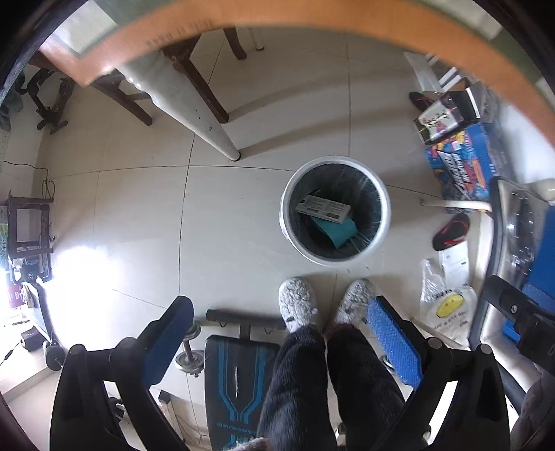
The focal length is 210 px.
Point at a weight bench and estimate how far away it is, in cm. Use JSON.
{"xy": [239, 378], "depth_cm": 64.8}
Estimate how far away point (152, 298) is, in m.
0.785
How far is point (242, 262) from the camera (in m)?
0.744
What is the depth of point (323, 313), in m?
0.733
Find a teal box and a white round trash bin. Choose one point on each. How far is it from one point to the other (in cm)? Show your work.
Teal box: at (335, 228), depth ≈ 55.4 cm
White round trash bin: at (384, 222), depth ≈ 44.6 cm
Offset in the image plane ≈ 9.3 cm
Depth offset = 55.4 - 44.6 = 10.8 cm
Distance = sqrt(offset in the image plane^2 + depth offset^2) = sqrt(9.3^2 + 10.8^2) = 14.3 cm
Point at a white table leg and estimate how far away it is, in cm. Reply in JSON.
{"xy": [194, 111], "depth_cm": 34.1}
